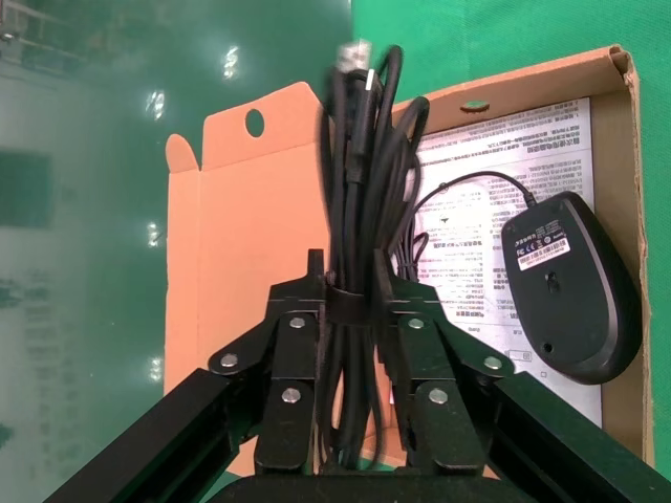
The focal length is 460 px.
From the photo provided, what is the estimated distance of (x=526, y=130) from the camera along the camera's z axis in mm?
291

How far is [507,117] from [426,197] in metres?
0.074

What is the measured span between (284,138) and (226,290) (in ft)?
0.551

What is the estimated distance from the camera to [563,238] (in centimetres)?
26.2

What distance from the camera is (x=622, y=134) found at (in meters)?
0.257

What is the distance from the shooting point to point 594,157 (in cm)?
26.5

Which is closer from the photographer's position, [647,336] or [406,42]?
[647,336]

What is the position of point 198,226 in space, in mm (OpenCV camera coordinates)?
(-155, -28, 514)

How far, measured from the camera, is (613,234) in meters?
0.259

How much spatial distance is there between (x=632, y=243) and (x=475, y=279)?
92 millimetres

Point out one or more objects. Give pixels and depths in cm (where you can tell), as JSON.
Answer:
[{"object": "data cable", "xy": [365, 179]}, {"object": "mouse", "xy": [571, 284], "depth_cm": 25.8}]

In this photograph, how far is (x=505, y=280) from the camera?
0.972 feet

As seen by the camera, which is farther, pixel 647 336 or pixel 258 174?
pixel 258 174

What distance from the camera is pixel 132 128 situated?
0.649 m

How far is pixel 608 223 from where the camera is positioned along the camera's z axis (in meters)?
0.261

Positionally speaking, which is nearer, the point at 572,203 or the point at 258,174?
the point at 572,203

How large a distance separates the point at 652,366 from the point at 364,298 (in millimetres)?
190

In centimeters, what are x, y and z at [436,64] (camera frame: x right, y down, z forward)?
(7.3, -13.6, 33.3)
